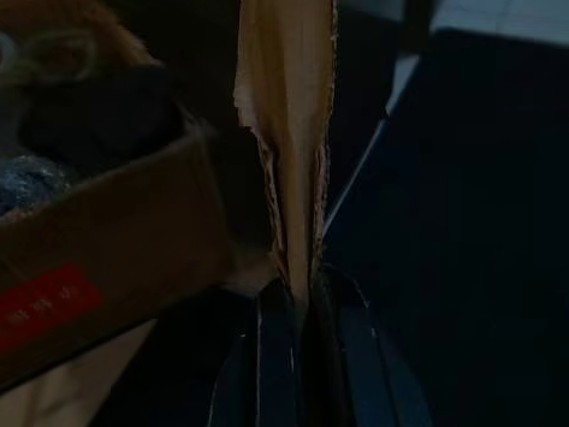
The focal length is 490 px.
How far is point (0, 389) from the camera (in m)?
0.38
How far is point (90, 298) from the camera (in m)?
0.36
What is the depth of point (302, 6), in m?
0.09
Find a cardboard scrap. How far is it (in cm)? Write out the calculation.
Position in the image: (284, 81)
Edges: (240, 118), (328, 123)
Apparent size = √((328 − 240)² + (123 − 118)²) = 88 px
True size ≈ 1.8 cm
Depth = focal length × true size ÷ apparent size = 490 × 1.8 ÷ 88 = 10.0 cm
